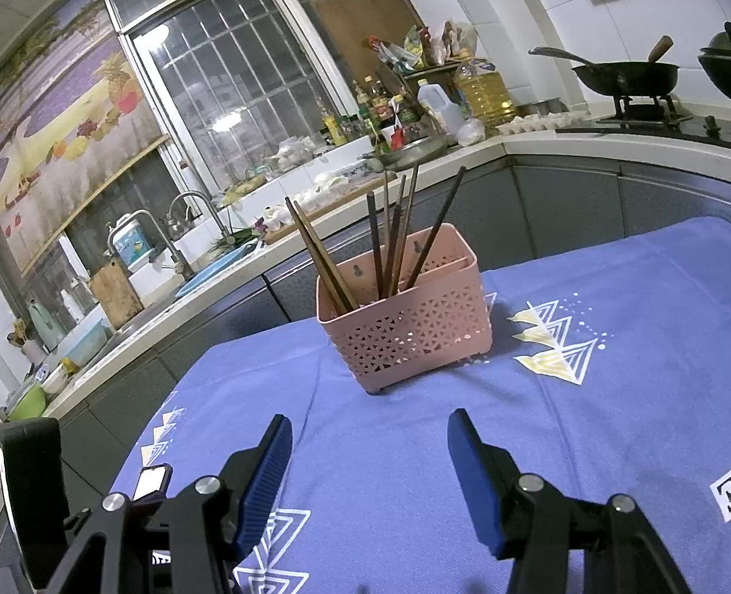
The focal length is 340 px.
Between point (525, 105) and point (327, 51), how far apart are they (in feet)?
2.694

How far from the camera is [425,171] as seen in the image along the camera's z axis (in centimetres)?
80.6

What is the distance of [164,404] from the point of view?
0.562 metres

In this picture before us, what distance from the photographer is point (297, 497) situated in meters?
0.274

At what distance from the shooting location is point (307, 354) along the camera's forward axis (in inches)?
19.42

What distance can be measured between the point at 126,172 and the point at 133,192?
0.103 metres

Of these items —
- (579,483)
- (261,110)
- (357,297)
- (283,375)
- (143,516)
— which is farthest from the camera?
(261,110)

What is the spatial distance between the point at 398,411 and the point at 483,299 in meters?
0.140

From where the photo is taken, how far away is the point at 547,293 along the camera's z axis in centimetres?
37.9

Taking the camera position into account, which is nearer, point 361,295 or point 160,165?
point 361,295

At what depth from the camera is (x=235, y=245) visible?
3.728 feet

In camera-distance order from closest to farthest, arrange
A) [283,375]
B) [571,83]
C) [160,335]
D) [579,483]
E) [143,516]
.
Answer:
1. [143,516]
2. [579,483]
3. [283,375]
4. [160,335]
5. [571,83]

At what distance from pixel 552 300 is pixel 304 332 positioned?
15.43 inches

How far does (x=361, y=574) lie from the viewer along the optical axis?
0.189 metres

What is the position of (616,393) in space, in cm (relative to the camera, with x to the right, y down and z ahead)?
(21.6, 7.5, 21.9)

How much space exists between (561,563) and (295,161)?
4.401ft

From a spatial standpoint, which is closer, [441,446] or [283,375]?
[441,446]

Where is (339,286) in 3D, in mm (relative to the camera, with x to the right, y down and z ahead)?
(-29, -12, 379)

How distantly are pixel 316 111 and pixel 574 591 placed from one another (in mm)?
1656

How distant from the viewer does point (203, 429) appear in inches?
17.05

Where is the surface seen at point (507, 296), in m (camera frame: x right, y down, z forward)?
(0.185, -0.004, 0.412)

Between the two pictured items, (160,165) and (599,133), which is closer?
(599,133)

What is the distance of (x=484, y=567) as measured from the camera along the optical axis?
0.160 m
